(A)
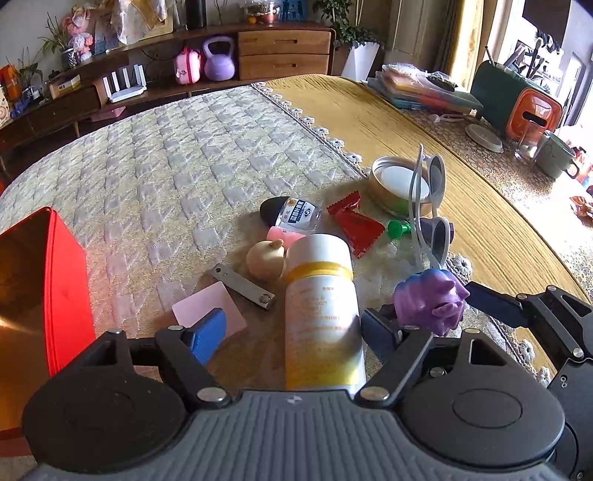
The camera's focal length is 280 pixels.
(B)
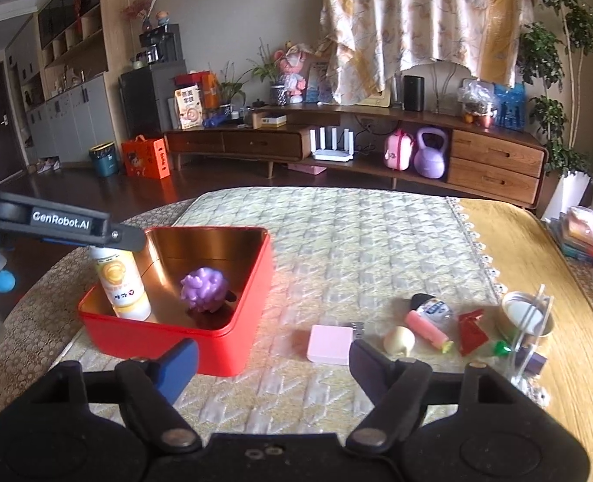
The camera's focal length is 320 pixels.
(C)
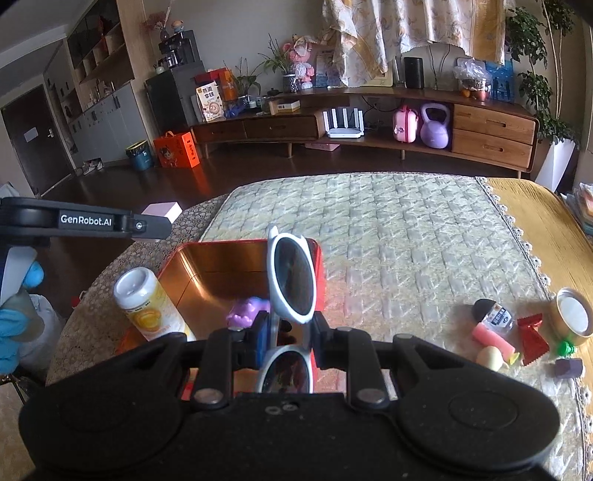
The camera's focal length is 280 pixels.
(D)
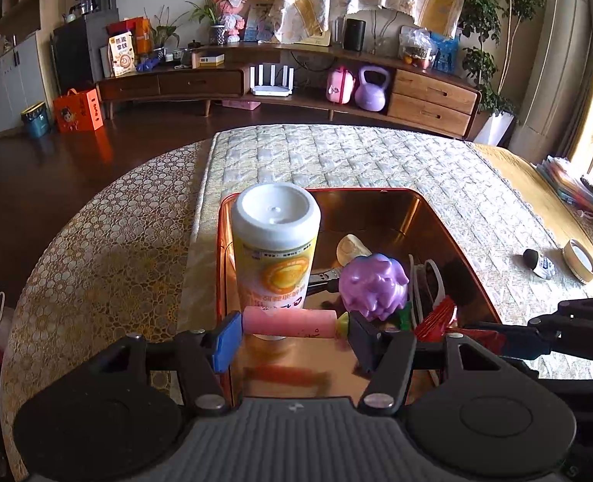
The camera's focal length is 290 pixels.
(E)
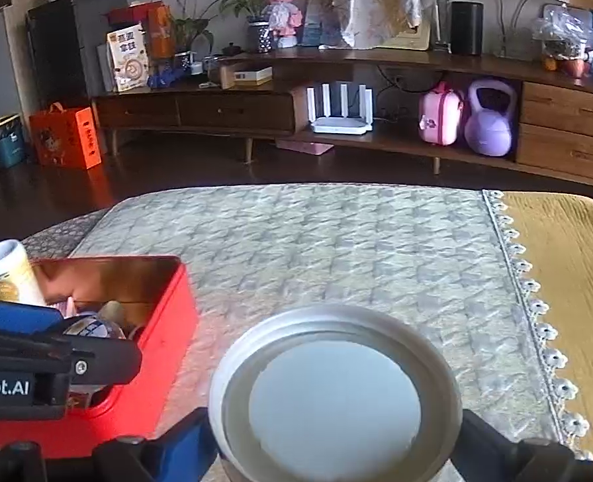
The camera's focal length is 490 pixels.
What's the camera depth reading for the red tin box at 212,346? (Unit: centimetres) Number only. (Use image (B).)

25.7

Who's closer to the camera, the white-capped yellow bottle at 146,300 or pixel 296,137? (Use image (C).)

white-capped yellow bottle at 146,300

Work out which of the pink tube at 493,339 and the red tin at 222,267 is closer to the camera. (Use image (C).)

pink tube

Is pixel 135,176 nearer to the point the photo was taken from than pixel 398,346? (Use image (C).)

no

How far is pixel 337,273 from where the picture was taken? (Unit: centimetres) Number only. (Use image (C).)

34.0

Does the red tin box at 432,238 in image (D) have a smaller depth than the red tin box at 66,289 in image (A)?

no

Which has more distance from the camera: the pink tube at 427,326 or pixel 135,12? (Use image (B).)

pixel 135,12

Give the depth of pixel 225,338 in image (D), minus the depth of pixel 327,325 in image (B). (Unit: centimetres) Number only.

-22.9

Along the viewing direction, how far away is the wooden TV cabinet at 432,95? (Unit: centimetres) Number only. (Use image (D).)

131.3

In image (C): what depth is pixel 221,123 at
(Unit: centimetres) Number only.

191.7

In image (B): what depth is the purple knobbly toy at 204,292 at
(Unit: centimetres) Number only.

32.4

